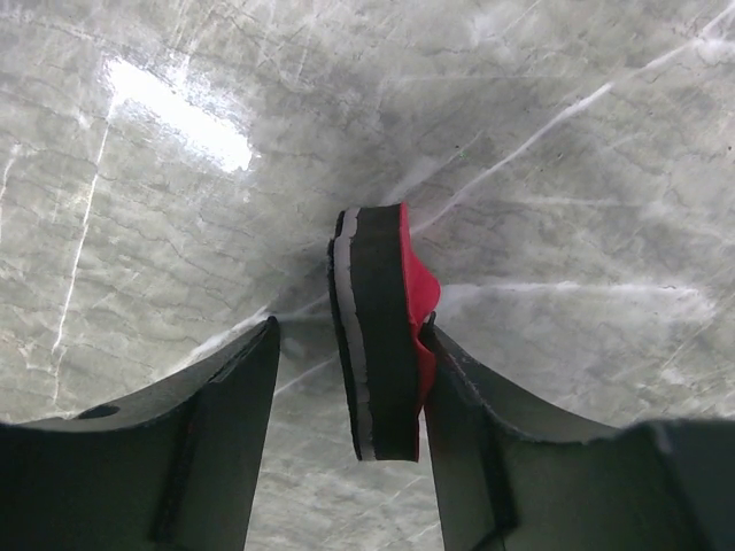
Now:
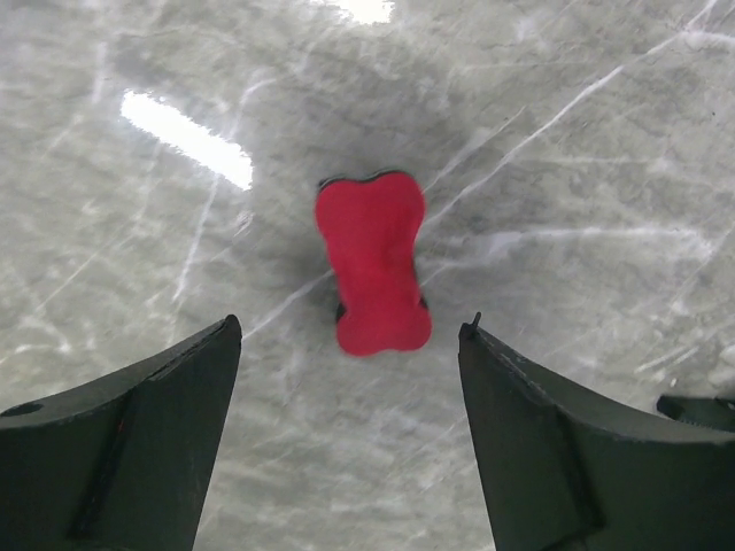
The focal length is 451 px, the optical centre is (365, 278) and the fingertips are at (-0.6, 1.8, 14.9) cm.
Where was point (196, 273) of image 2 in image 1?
[77, 321]
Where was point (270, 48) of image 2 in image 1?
[138, 47]
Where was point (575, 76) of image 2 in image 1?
[549, 94]
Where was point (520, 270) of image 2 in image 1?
[476, 328]
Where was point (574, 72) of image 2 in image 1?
[548, 89]
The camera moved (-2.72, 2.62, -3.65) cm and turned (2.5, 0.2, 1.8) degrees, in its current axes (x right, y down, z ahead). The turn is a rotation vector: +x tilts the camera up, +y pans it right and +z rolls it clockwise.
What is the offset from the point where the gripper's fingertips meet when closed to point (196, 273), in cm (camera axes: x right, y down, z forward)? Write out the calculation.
In image 1: (77, 321)
Lens distortion: small
With the camera's turn undone = (77, 321) rotated by (-2.5, -0.2, -1.8) degrees = (75, 350)
Shift in x = 75 - 196 = -121 px
Pixels from centre = 75 - 365 = -290 px
Depth = (focal length · move right - pixels from centre · move ahead) / shift = (451 · (-2.72) - (-290) · (-3.65)) / (-121) = (-1226.72 - 1058.5) / (-121) = -2285.22 / (-121) = 18.9 cm
Right of the camera = (x - centre x) · depth / focal length = (196 - 365) · 18.9 / 451 = -7.1 cm
Down from the camera = (y - centre y) · depth / focal length = (273 - 278) · 18.9 / 451 = -0.2 cm
From the fingertips = (right, down, depth) - fingertips = (-7.1, -0.2, 18.9) - (-0.6, 1.8, 14.9) = (-6.5, -2.0, 4.0) cm
Would the fingertips close on that exact spot? no
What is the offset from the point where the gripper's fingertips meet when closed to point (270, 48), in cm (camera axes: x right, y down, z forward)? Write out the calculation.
In image 1: (138, 47)
Lens distortion: small
With the camera's turn undone = (138, 47) rotated by (-2.5, -0.2, -1.8) degrees = (134, 78)
Shift in x = 134 - 270 = -136 px
Pixels from centre = 134 - 365 = -231 px
Depth = (focal length · move right - pixels from centre · move ahead) / shift = (451 · (-2.72) - (-231) · (-3.65)) / (-136) = (-1226.72 - 843.15) / (-136) = -2069.87 / (-136) = 15.2 cm
Right of the camera = (x - centre x) · depth / focal length = (270 - 365) · 15.2 / 451 = -3.2 cm
Down from the camera = (y - centre y) · depth / focal length = (48 - 278) · 15.2 / 451 = -7.8 cm
From the fingertips = (right, down, depth) - fingertips = (-3.2, -7.8, 15.2) - (-0.6, 1.8, 14.9) = (-2.6, -9.6, 0.3) cm
Would the fingertips close on that exact spot? no
